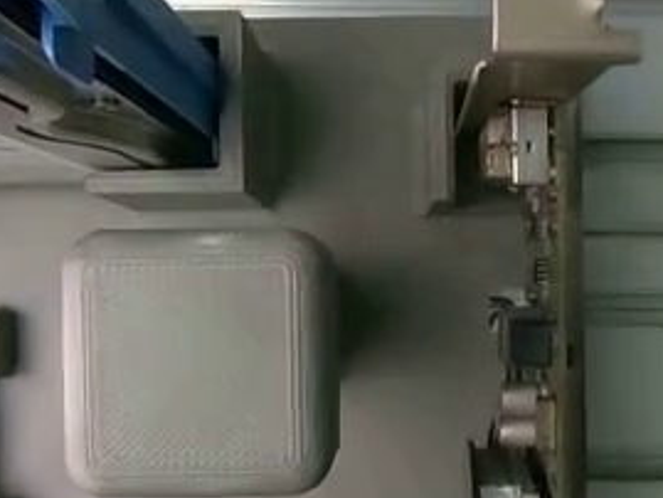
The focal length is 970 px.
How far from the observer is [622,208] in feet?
0.805

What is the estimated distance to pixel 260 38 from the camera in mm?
249

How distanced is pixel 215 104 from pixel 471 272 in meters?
0.077

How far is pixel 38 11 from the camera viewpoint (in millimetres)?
116

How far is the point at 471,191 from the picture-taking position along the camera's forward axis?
22.8cm

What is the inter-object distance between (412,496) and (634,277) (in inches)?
3.14

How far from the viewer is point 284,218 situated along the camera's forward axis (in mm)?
246

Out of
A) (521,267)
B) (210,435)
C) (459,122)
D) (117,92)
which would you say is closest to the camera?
(210,435)

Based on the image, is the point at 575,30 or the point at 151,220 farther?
the point at 151,220

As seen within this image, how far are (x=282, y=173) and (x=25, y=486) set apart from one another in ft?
0.334

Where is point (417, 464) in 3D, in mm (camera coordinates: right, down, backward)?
(22, 54, -241)

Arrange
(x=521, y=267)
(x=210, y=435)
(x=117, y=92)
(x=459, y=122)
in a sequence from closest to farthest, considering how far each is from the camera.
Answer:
(x=210, y=435) < (x=117, y=92) < (x=459, y=122) < (x=521, y=267)

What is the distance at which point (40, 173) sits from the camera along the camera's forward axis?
0.224m

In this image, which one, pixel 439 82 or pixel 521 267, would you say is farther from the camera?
pixel 521 267

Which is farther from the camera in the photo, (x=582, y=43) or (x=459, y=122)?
(x=459, y=122)

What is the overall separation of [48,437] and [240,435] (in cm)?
16.0

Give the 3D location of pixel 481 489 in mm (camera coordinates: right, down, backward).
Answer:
(27, 43, -170)

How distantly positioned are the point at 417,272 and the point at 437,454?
1.82 inches

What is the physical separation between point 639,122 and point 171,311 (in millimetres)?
176

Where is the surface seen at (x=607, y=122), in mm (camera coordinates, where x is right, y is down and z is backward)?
(71, -33, -246)

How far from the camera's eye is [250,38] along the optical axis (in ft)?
0.711

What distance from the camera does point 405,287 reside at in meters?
0.243

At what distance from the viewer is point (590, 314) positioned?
0.805 feet
